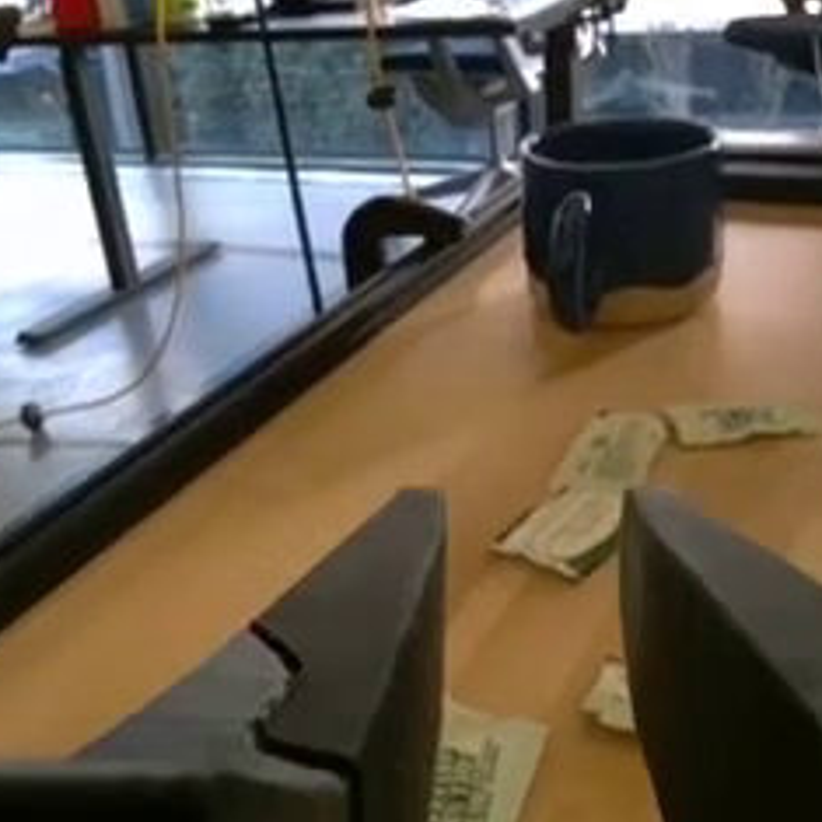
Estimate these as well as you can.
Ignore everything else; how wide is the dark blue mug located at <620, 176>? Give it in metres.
0.104

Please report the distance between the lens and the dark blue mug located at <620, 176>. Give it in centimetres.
55.2

